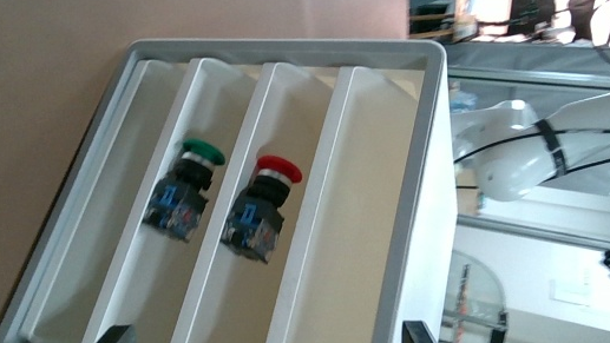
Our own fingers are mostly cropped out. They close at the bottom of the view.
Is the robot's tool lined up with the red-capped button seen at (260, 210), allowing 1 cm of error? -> no
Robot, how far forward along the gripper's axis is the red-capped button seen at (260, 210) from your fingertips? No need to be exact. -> 17 cm
